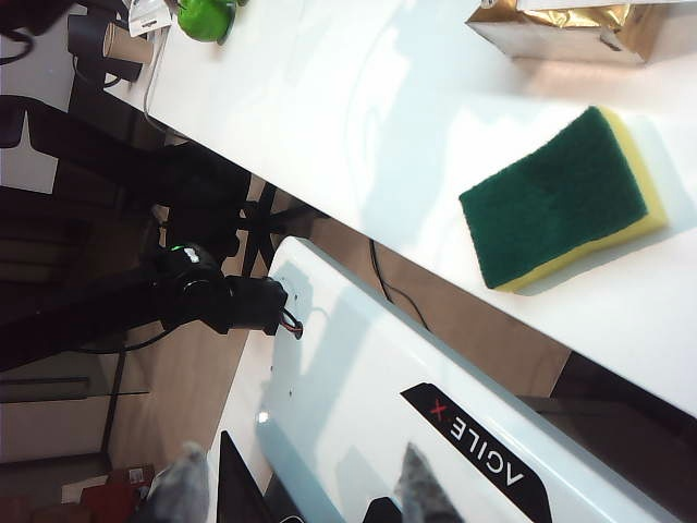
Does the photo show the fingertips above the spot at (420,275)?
No.
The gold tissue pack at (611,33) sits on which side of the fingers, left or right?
It's right for the gold tissue pack at (611,33).
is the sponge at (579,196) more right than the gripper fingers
yes
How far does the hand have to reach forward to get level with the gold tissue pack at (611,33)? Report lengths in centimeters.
About 21.5 centimeters, forward only.
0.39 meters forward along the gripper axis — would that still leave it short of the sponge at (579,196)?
no
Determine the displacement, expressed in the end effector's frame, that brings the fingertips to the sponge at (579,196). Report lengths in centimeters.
Go 13.0 centimeters to the right, 3.2 centimeters down and 19.4 centimeters forward.
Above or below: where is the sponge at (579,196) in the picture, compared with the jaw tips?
The sponge at (579,196) appears above the jaw tips in the picture.
